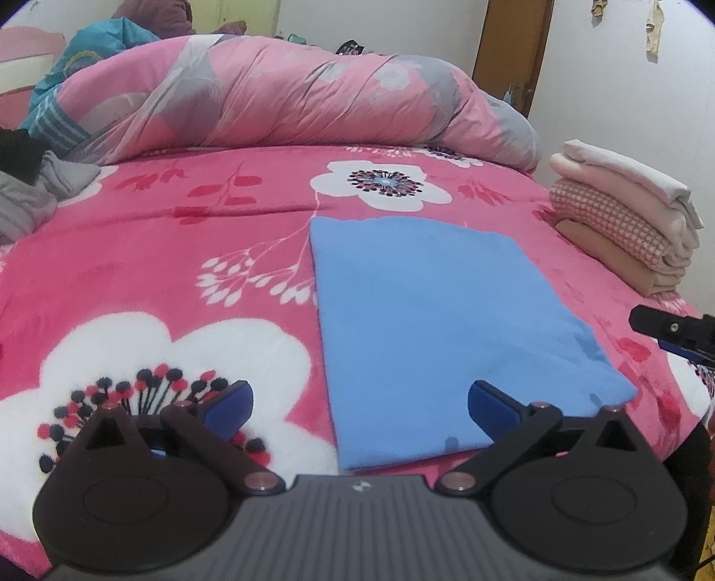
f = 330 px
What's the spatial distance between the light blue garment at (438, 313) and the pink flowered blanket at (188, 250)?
It comes to 242 mm.

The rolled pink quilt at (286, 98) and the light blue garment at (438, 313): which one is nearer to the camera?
That would be the light blue garment.

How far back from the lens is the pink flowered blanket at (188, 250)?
That's 295 mm.

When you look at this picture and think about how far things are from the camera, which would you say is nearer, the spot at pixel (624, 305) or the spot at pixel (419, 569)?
That's the spot at pixel (419, 569).

